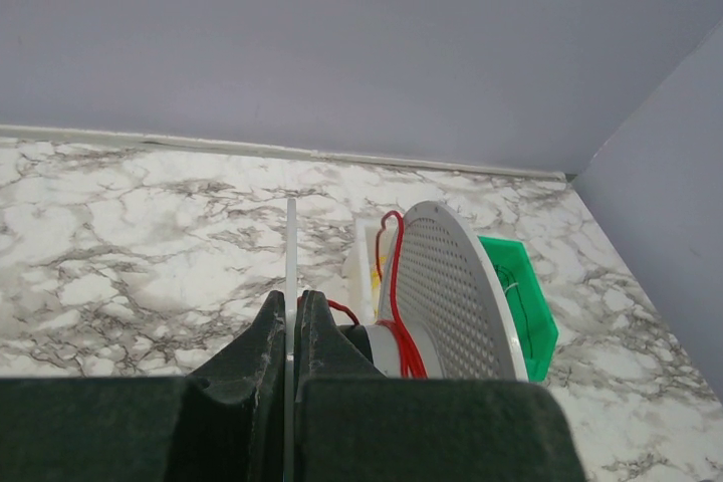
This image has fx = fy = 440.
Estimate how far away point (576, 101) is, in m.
0.752
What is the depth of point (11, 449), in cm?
3.1
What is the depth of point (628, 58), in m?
0.695
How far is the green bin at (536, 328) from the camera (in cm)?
55.6
